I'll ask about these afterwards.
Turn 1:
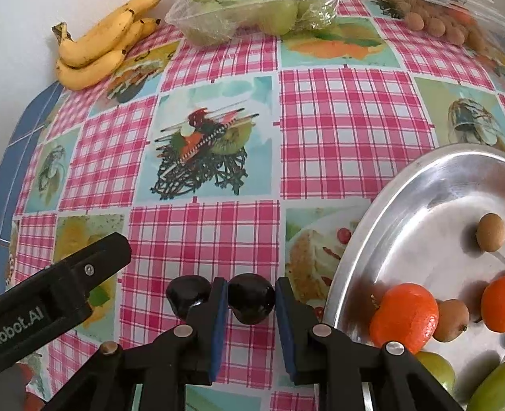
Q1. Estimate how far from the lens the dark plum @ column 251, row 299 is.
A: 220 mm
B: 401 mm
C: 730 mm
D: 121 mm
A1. D

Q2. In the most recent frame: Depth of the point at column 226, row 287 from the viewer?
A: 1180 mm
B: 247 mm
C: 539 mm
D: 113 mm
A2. D

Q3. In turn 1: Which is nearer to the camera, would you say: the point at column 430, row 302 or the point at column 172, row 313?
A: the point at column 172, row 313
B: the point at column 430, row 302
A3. B

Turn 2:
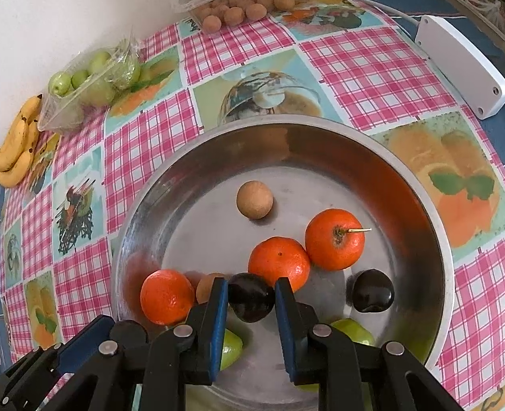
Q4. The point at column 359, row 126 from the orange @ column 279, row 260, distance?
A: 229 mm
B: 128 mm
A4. B

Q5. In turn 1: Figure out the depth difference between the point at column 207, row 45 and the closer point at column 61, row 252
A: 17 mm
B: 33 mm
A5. B

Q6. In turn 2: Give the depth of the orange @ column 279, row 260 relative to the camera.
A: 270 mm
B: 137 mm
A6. B

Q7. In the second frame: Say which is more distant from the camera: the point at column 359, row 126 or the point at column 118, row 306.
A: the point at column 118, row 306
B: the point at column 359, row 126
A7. B

